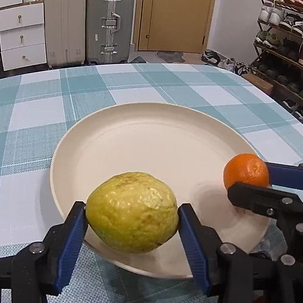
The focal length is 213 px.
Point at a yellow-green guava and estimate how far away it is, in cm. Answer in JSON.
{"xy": [132, 212], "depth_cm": 9.6}
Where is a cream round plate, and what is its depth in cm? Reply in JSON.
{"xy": [152, 143], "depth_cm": 22.4}
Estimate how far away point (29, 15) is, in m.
1.083
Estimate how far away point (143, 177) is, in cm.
11.1
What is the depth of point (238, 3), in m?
1.574
